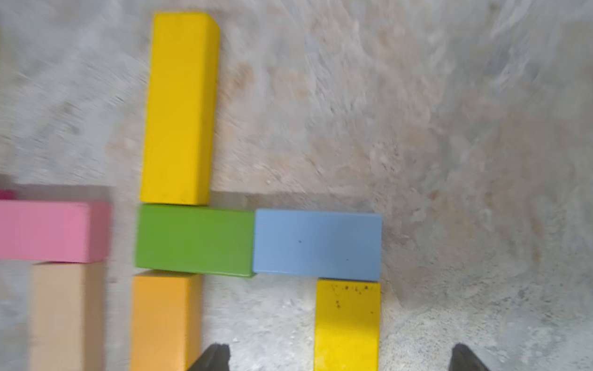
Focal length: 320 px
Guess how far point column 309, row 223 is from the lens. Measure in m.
0.152 meters.

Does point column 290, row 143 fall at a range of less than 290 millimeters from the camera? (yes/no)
Yes.

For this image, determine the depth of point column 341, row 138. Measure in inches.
6.4 inches.

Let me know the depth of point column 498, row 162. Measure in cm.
14.5 centimeters.

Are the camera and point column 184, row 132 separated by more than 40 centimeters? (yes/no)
No.

